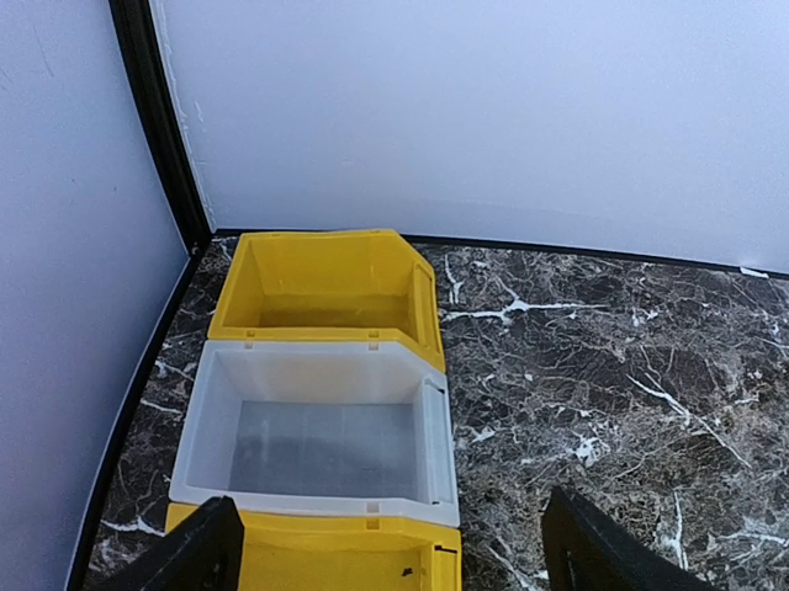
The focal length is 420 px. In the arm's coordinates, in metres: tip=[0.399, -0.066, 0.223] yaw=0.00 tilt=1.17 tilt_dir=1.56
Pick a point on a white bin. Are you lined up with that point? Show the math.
White bin: pixel (313, 430)
Where the gripper would land if lowered vertically: (380, 585)
Offset right in the picture ≈ -0.055 m
Offset up in the picture ≈ 0.123 m
Picture right, in the arm's axes = (cos(yaw), sin(yaw)) = (cos(0.00), sin(0.00)) = (1.000, 0.000)
Picture up, in the arm's axes = (-sin(yaw), cos(yaw)) = (0.000, 1.000)
Move = offset right × picture right + offset up × picture up = -0.055 × (1.000, 0.000) + 0.123 × (0.000, 1.000) = (-0.055, 0.123) m
Goal = tip + move = (0.399, -0.066) + (-0.055, 0.123) = (0.344, 0.057) m
Distance to move = √((-0.055)² + 0.123²) = 0.135 m
Lined up (within 0.02 m)? 0.135 ≥ 0.02, so no
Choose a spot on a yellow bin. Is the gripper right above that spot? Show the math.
Yellow bin: pixel (297, 286)
Where the gripper would land if lowered vertically: (380, 585)
Offset right in the picture ≈ -0.083 m
Offset up in the picture ≈ 0.265 m
Picture right, in the arm's axes = (cos(yaw), sin(yaw)) = (cos(0.00), sin(0.00)) = (1.000, 0.000)
Picture up, in the arm's axes = (-sin(yaw), cos(yaw)) = (0.000, 1.000)
Move = offset right × picture right + offset up × picture up = -0.083 × (1.000, 0.000) + 0.265 × (0.000, 1.000) = (-0.083, 0.265) m
Goal = tip + move = (0.399, -0.066) + (-0.083, 0.265) = (0.316, 0.199) m
Distance to move = √((-0.083)² + 0.265²) = 0.278 m
Lined up (within 0.02 m)? 0.278 ≥ 0.02, so no
